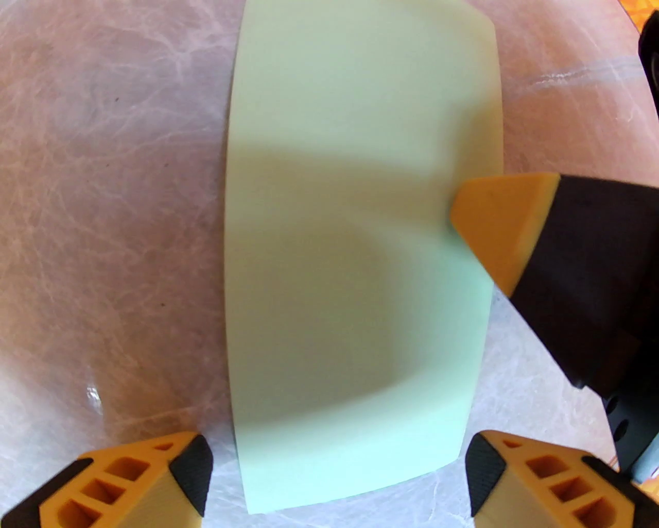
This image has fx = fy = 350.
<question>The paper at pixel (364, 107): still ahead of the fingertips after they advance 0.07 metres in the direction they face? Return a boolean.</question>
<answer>false</answer>
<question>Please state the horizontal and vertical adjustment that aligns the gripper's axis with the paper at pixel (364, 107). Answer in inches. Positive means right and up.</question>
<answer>(0.7, 3.3)</answer>
